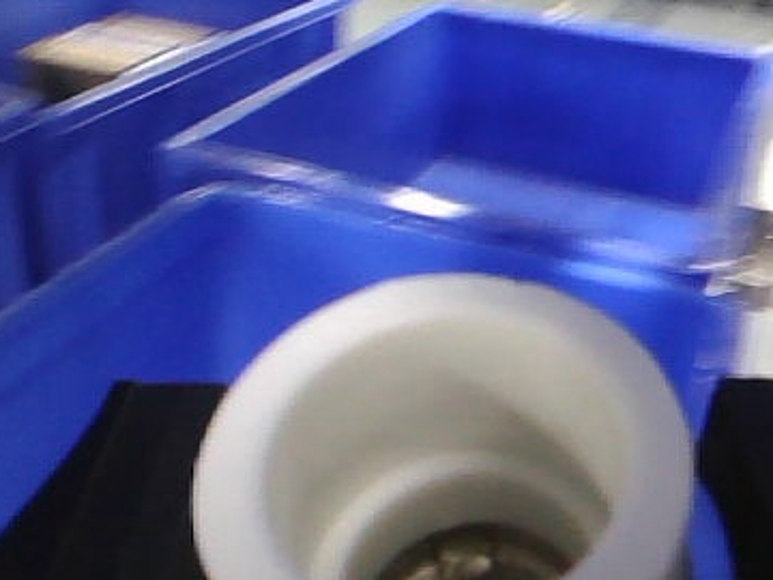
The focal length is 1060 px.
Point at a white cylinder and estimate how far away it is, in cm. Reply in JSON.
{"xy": [456, 454], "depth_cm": 11.5}
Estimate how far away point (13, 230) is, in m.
0.66
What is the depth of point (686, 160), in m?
0.98
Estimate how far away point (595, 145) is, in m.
1.00
